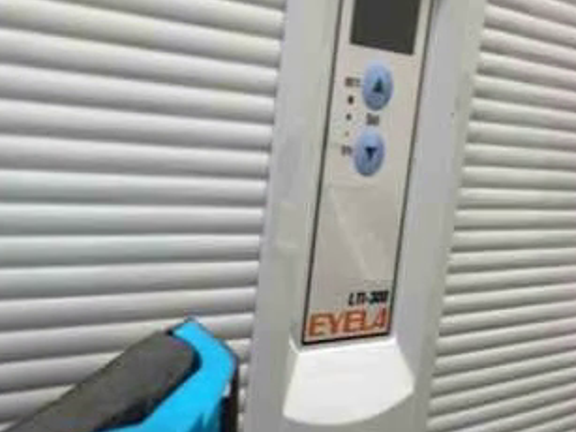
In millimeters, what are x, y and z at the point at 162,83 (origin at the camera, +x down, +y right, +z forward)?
(-30, -28, 190)

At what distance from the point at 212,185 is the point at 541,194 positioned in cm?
14.3

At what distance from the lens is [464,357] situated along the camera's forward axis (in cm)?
28.8

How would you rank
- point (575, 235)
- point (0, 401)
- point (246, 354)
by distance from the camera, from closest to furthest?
point (0, 401)
point (246, 354)
point (575, 235)

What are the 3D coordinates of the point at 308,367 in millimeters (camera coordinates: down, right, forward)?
(42, 6, 236)

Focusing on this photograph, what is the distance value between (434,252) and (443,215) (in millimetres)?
12

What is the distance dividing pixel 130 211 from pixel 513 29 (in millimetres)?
147

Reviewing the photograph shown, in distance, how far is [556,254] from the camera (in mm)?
317

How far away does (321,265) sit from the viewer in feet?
0.77

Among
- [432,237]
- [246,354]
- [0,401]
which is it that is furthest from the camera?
[432,237]

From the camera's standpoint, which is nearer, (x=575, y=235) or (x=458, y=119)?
(x=458, y=119)

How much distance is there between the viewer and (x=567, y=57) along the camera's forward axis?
0.30m

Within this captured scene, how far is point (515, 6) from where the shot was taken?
0.903 feet

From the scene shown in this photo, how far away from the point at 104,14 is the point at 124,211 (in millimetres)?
43

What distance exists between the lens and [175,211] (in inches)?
7.79

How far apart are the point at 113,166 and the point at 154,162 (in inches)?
0.43

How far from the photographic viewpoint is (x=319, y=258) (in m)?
0.23

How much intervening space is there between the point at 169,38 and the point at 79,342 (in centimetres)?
7.1

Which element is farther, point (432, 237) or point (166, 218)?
point (432, 237)

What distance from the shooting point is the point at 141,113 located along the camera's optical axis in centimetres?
18.8

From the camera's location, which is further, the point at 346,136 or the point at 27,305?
the point at 346,136

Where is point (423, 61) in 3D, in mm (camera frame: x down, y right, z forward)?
(-44, 38, 251)

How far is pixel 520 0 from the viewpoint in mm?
277
